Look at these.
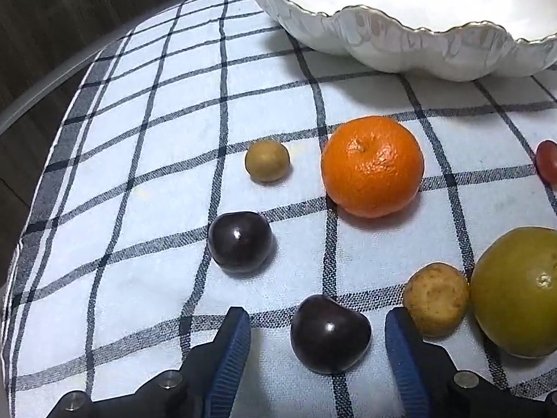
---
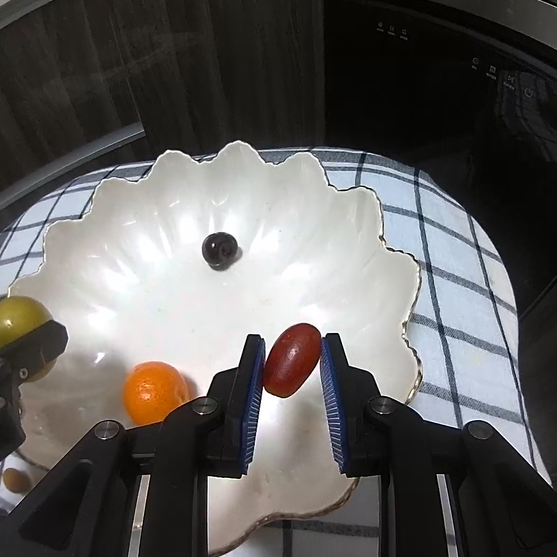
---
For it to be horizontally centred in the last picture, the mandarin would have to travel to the right.
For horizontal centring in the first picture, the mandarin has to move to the left.
